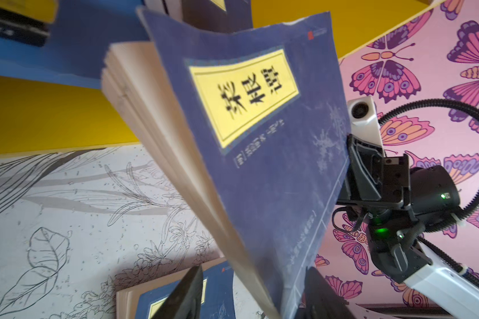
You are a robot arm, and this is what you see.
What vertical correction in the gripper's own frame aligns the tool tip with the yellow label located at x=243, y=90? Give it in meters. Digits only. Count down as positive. -0.078
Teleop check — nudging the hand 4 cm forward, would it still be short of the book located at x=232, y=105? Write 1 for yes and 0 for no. 0
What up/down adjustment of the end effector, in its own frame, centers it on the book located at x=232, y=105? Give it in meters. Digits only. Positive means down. -0.073
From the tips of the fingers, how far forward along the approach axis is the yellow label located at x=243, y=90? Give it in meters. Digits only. 0.033
